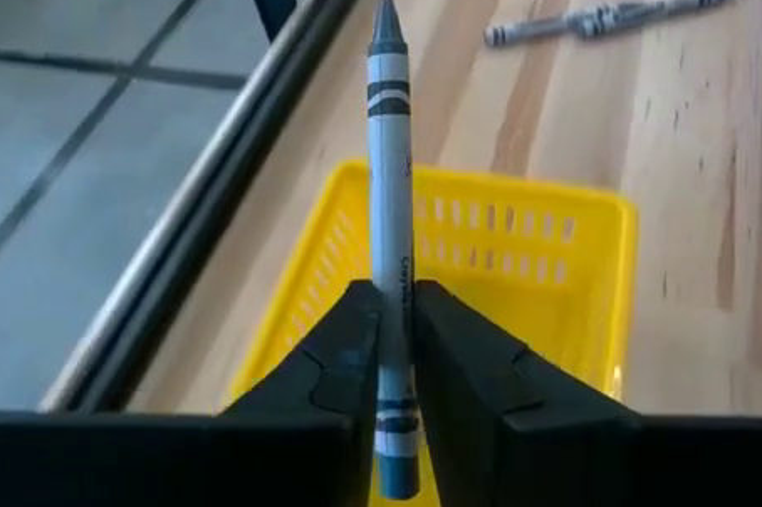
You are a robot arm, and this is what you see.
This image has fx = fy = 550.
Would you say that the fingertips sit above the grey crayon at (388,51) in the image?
no
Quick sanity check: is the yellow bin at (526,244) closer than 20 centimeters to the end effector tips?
yes
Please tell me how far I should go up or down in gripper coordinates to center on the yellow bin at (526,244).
down: 2.9 centimeters
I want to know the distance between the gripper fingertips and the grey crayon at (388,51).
5.0 centimeters
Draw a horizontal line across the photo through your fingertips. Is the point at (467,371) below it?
yes
